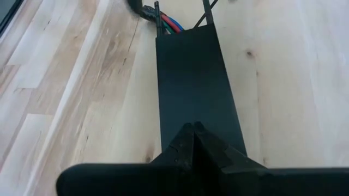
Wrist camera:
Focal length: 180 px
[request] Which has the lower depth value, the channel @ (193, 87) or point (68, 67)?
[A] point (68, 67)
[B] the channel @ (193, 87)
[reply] B
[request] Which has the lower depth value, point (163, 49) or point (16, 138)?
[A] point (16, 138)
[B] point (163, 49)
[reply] B
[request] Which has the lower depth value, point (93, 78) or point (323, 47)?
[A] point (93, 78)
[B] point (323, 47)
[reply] B
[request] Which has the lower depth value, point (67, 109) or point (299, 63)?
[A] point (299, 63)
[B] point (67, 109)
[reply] A
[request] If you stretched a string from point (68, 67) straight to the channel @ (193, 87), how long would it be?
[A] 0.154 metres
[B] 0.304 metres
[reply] A
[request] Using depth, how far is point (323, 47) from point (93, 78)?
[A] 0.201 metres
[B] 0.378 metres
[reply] A
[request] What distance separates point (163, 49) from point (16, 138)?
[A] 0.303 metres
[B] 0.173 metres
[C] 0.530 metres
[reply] B
